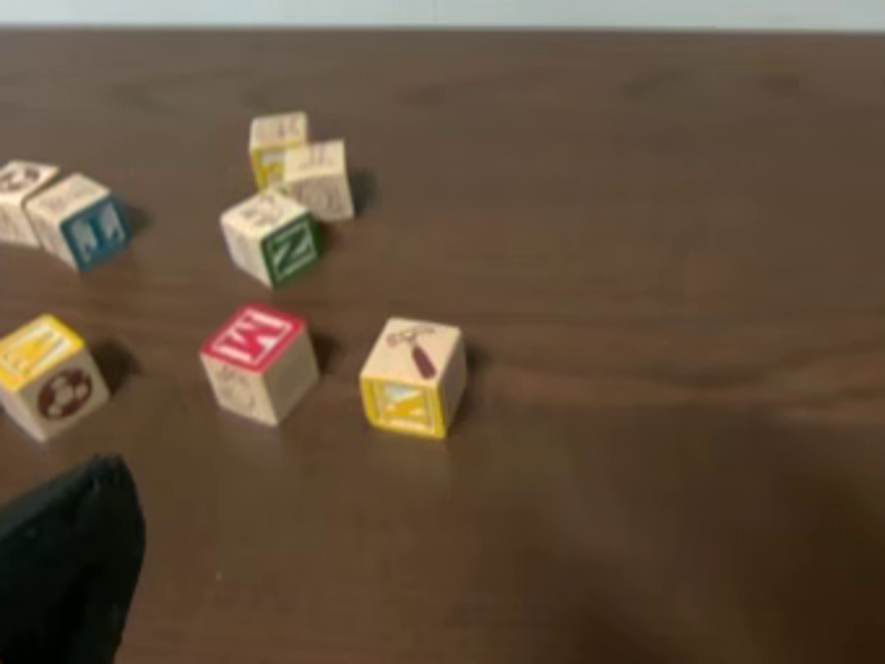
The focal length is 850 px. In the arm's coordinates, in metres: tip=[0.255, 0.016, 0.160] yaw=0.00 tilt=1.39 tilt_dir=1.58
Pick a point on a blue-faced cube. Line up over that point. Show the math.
Blue-faced cube: pixel (76, 220)
Spot straight below the gripper: below the image
Offset right in the image ≈ -0.225 m
Offset up in the image ≈ 0.260 m
Image right, in the arm's axes = (cos(yaw), sin(yaw)) = (cos(0.00), sin(0.00)) = (1.000, 0.000)
Image up, in the arm's axes = (-sin(yaw), cos(yaw)) = (0.000, 1.000)
Move = offset right × image right + offset up × image up = -0.225 × (1.000, 0.000) + 0.260 × (0.000, 1.000) = (-0.225, 0.260) m
New position = tip + move = (0.255, 0.016) + (-0.225, 0.260) = (0.030, 0.276) m
Length of the move = √((-0.225)² + 0.260²) = 0.344 m
Lined up before moving (within 0.02 m)? 0.344 ≥ 0.02, so no
